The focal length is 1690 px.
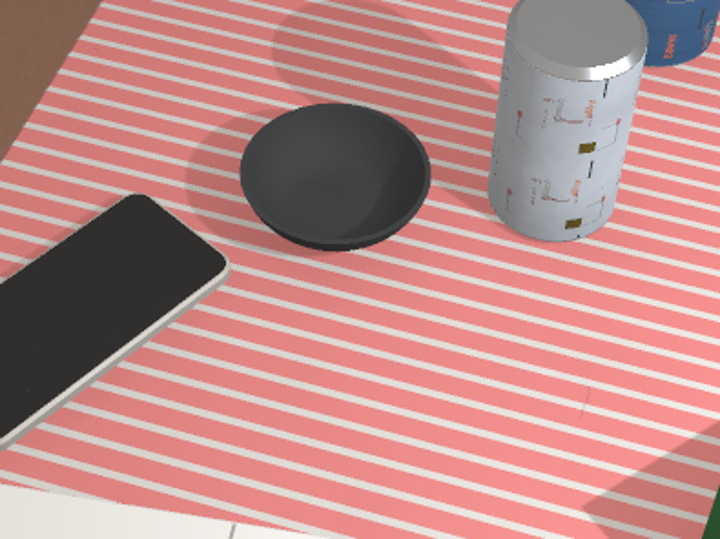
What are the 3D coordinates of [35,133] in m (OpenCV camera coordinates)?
(-0.170, -0.071, 0.892)

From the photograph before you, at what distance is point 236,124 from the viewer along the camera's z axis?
2.951ft

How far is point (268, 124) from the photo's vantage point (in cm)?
86.1

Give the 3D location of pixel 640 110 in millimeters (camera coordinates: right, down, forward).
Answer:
(153, -87, 914)

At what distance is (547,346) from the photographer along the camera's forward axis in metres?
0.81

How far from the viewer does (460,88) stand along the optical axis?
36.28 inches

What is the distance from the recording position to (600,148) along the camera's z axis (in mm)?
799

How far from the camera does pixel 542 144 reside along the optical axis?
2.615 ft

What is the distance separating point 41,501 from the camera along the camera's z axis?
1.580ft

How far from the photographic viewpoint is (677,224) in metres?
0.86

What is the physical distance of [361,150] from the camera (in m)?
0.88
